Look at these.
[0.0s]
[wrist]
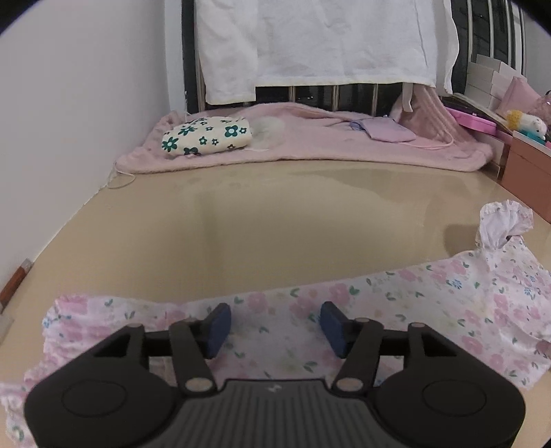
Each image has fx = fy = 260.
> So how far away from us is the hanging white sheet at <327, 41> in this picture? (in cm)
49.4 centimetres
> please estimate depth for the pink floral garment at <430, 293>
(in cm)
15.9 centimetres
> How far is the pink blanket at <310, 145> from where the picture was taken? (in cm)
44.4 centimetres
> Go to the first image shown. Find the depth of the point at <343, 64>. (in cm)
53.1 centimetres
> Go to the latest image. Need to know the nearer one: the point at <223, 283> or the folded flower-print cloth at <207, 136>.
the point at <223, 283>
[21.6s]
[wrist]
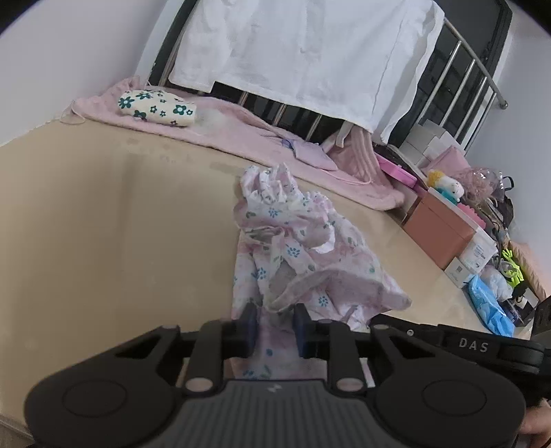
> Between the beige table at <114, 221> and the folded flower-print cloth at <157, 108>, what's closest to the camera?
the beige table
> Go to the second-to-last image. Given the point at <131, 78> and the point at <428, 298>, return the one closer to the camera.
the point at <428, 298>
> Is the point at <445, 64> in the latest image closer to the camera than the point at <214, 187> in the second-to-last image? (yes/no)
no
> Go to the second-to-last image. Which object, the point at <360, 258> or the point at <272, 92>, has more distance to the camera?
the point at <272, 92>
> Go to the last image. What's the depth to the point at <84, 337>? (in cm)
10.9 centimetres
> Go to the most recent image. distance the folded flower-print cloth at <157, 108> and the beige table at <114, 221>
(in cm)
33.7 centimetres
